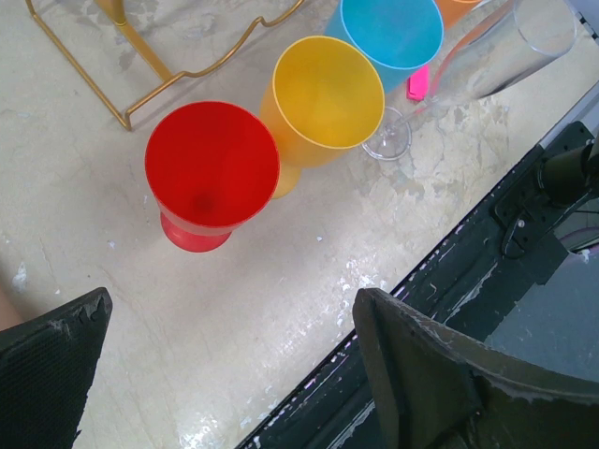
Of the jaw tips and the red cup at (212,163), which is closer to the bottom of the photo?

The jaw tips are closer to the bottom edge than the red cup at (212,163).

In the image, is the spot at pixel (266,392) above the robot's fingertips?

Nope.

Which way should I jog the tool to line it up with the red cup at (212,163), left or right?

The red cup at (212,163)? left.

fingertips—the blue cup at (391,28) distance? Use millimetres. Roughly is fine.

Approximately 304mm.

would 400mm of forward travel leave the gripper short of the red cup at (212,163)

nope

